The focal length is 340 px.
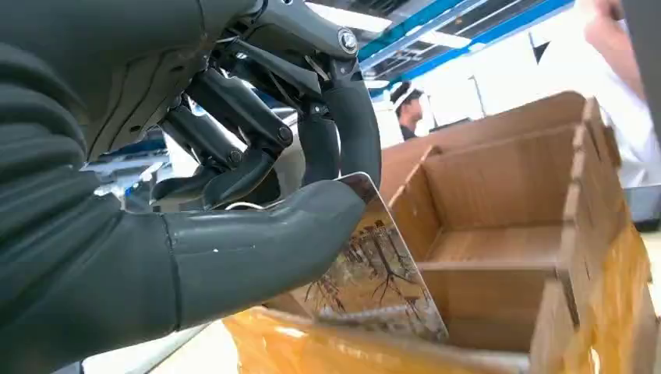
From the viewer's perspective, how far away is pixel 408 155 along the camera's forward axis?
0.258 metres

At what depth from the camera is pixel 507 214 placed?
202mm

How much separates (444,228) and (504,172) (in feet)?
0.184

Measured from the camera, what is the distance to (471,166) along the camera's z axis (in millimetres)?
205

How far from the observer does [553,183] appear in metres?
0.181

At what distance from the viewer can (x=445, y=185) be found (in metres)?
0.220

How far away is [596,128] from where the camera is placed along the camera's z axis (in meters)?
0.160

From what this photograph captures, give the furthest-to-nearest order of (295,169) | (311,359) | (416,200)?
(295,169) > (416,200) > (311,359)

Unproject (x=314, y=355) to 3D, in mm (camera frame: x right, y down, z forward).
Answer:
(-9, 72, 142)

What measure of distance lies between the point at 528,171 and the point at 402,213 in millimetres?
74

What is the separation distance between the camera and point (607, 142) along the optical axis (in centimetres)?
16.8

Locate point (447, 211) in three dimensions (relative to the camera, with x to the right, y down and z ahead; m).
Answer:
(0.075, 0.015, 0.225)

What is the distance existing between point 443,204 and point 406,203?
35 mm

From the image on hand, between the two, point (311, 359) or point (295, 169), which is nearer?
point (311, 359)

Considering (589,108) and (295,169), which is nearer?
(589,108)

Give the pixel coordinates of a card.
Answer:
[374, 273]

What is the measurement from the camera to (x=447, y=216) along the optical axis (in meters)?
0.226

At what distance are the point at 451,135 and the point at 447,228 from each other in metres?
0.064
